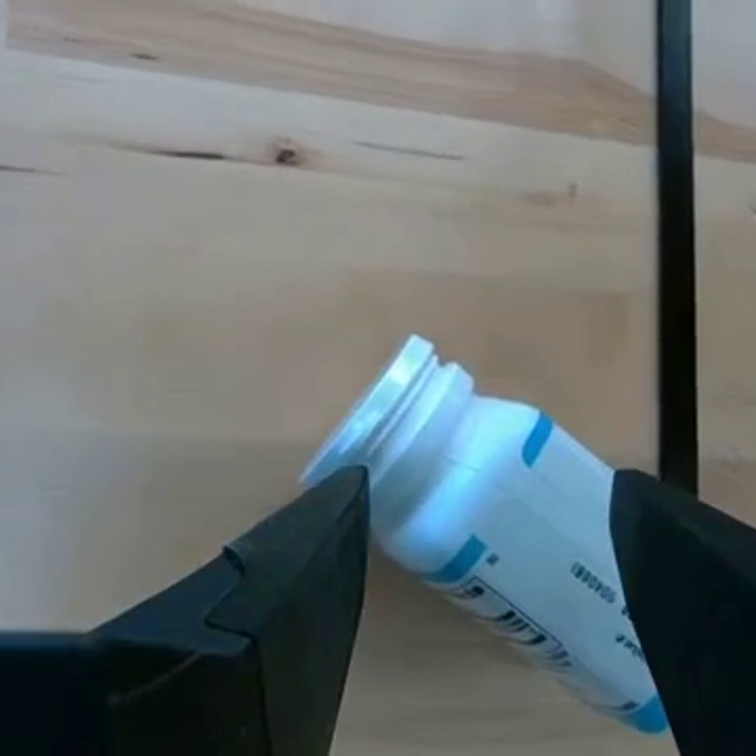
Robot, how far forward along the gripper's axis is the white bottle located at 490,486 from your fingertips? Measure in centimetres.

Ignoring sideways offset, the white bottle located at 490,486 is ahead of the fingertips along the tool axis by 1 centimetre.

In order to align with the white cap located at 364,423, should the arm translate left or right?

Relative to the end effector, the white cap located at 364,423 falls on the left.

